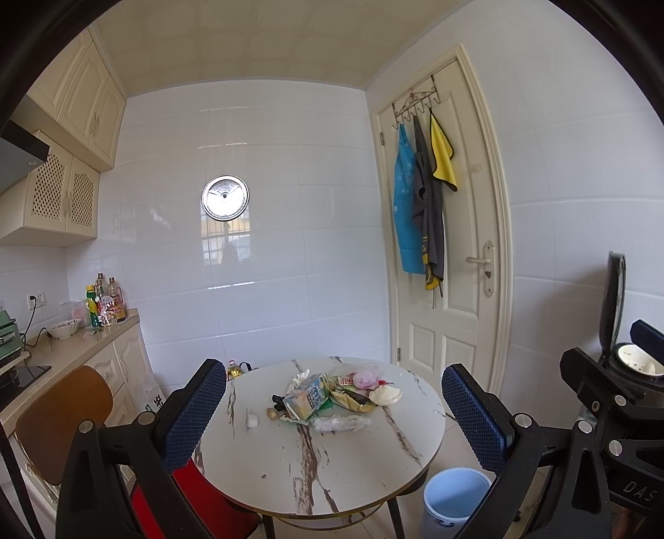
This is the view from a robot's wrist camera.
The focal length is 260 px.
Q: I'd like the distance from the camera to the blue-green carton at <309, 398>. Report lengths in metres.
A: 0.464 m.
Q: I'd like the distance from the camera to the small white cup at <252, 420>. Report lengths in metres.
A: 0.463 m.
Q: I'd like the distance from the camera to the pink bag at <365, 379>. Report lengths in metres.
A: 0.554 m.
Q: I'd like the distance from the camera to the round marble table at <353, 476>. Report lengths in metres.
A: 0.309 m.
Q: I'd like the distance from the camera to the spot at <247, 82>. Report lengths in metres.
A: 1.222 m.
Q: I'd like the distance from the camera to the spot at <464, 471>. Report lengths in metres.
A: 0.644 m.
